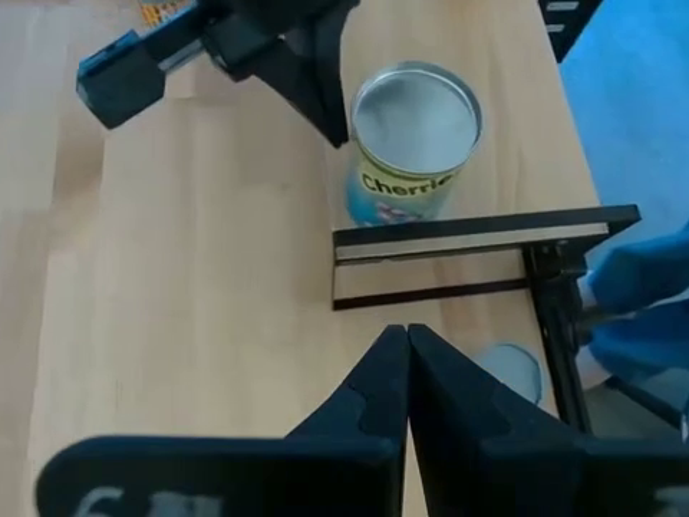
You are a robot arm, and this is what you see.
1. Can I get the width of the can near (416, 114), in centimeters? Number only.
6.2
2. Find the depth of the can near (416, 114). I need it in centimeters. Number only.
24.5
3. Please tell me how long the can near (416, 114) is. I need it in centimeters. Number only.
9.0
